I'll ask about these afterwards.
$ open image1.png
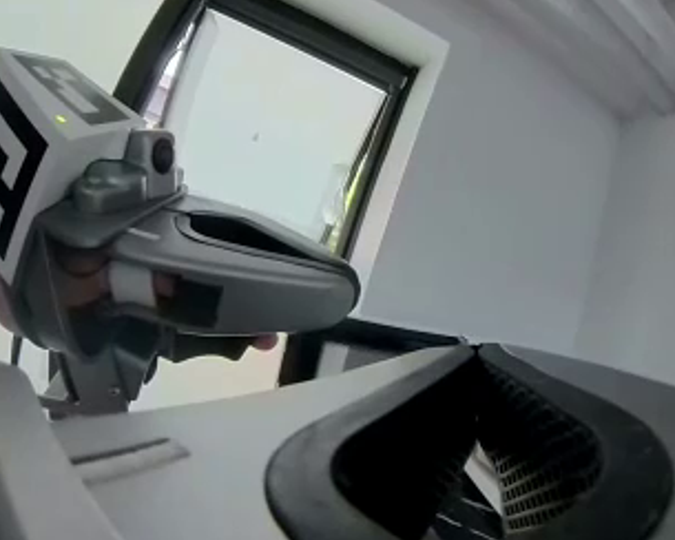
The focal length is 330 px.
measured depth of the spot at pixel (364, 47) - 42.2 inches.
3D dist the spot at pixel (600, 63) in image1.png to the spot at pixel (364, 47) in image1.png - 36.1 inches.
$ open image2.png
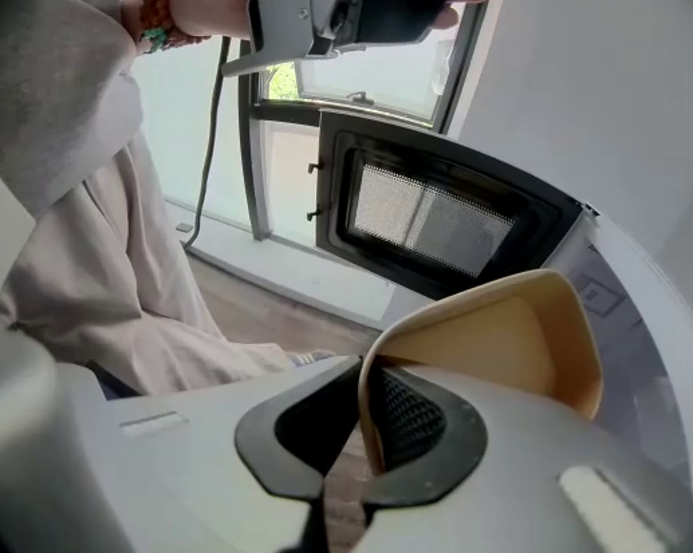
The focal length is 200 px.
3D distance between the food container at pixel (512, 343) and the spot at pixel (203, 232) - 69.5 inches.
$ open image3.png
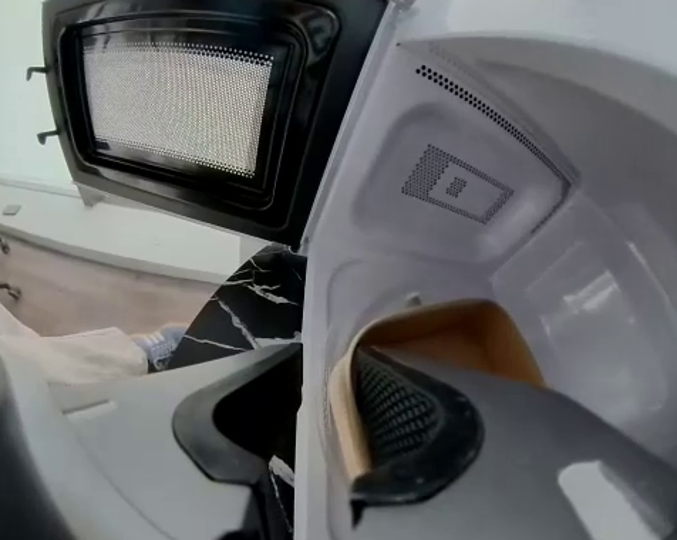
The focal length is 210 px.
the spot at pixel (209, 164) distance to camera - 6.8 inches.
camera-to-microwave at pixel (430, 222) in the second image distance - 10.3 inches.
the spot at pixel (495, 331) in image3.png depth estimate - 5.6 inches.
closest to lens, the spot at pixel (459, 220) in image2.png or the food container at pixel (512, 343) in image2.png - The food container at pixel (512, 343) in image2.png.
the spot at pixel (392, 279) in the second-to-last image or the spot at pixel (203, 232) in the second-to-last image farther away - The spot at pixel (203, 232) in the second-to-last image.
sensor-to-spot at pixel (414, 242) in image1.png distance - 40.0 inches.
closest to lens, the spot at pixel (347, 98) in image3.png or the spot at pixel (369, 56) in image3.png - The spot at pixel (369, 56) in image3.png.
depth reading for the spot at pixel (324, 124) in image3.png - 5.5 inches.
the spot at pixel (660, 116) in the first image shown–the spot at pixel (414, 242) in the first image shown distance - 46.7 inches.
